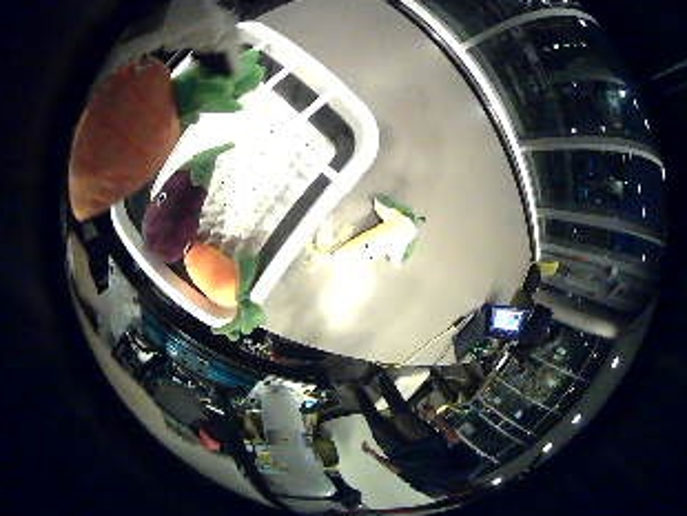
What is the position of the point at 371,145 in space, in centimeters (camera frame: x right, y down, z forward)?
(3.2, -13.8, 17.2)

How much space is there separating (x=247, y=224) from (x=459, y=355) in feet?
3.637

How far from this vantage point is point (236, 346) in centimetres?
37.1

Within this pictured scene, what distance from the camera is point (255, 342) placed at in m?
0.382

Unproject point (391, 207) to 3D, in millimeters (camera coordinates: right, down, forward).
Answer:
(94, -99, 309)

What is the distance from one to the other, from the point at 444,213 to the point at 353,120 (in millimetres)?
356

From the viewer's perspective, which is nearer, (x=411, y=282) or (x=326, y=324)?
(x=326, y=324)

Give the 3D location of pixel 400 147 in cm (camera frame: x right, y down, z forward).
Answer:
(12.3, -24.0, 29.9)

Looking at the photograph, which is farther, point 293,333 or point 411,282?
point 411,282

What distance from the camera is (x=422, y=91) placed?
0.826 ft

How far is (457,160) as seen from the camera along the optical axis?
13.70 inches

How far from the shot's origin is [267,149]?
0.715ft

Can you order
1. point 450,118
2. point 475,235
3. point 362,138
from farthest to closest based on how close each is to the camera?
point 475,235
point 450,118
point 362,138

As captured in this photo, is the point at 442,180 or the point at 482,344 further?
the point at 482,344

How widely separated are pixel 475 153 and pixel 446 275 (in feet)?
1.346

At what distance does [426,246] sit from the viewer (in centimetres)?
41.3

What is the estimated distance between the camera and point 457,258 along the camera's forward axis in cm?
47.1

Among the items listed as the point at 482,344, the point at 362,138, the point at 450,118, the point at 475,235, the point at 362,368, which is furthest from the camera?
the point at 362,368

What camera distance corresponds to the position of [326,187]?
0.189 m

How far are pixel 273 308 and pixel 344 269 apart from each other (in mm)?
179

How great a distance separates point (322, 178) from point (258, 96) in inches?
5.61

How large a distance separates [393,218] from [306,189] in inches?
6.79

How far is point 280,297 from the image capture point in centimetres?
35.2
